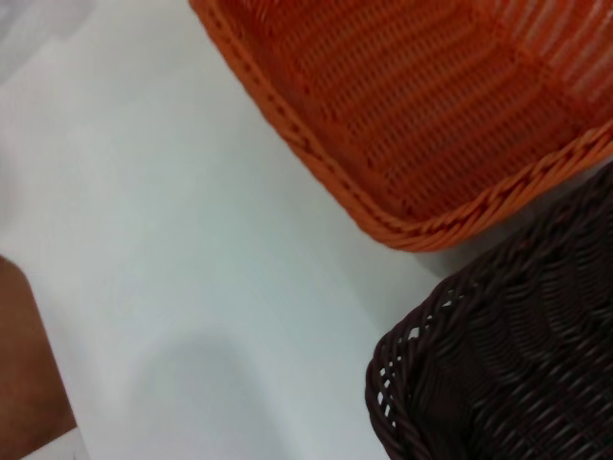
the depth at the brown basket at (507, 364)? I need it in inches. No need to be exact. 12 in
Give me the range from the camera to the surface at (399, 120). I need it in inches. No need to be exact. 15 in
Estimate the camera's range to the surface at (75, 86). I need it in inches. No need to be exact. 18 in
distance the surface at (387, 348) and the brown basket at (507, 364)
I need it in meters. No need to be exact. 0.08 m
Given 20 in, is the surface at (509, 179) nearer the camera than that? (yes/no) Yes
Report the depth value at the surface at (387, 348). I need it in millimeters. 263 mm
